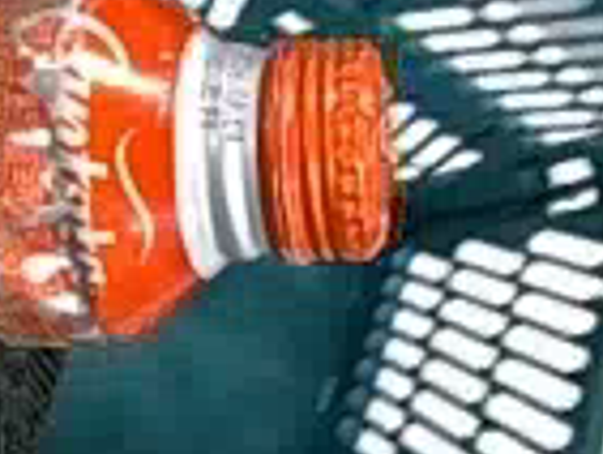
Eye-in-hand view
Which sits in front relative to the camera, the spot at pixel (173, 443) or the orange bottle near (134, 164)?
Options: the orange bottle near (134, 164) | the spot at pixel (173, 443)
the orange bottle near (134, 164)
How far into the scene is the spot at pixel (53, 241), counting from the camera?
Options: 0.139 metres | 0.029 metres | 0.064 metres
0.139 metres
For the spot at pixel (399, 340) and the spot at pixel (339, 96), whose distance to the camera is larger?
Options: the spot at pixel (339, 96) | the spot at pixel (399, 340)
the spot at pixel (399, 340)
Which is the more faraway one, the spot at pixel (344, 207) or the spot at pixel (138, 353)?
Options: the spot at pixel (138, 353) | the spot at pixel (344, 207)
the spot at pixel (138, 353)
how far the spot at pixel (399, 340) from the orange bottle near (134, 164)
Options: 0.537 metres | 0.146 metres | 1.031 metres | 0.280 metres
0.280 metres
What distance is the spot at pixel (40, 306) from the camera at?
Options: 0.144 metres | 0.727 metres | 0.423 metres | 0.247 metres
0.144 metres
